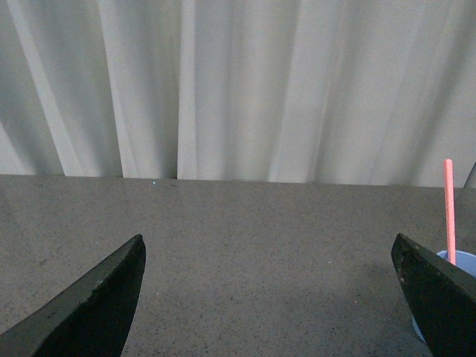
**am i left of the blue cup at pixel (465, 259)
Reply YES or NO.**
YES

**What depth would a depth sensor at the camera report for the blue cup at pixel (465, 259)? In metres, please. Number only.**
0.345

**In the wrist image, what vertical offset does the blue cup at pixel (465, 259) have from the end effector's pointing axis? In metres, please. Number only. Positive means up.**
-0.181

